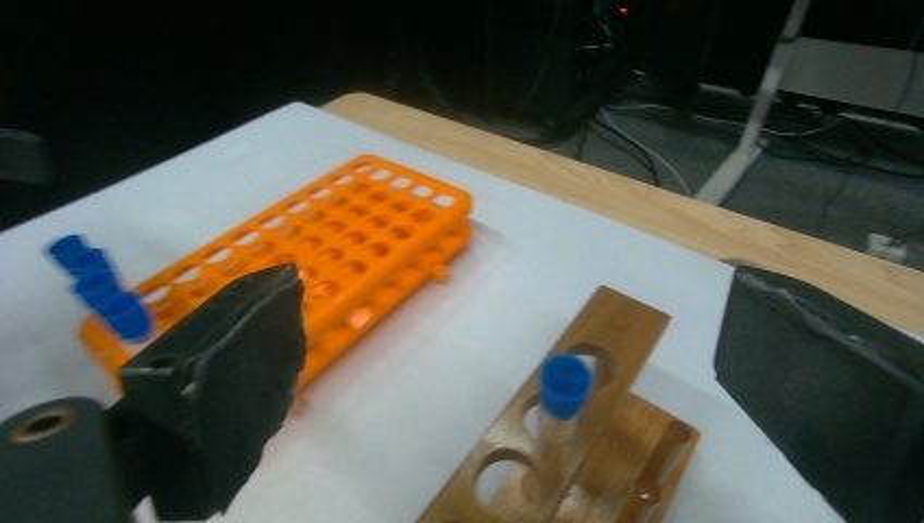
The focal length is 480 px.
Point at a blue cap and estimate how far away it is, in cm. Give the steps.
Location: (565, 378)
Endpoints: (566, 354), (566, 417)
Span in pixels = 417 - 354 = 63 px
True span ≈ 1.9 cm
Distance from the camera = focal length · true span / span in pixels = 480 · 1.9 / 63 = 14.5 cm
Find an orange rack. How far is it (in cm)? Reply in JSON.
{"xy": [371, 229], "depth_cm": 33.0}
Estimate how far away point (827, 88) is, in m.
1.339
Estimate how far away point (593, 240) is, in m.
0.380
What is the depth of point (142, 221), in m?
0.441
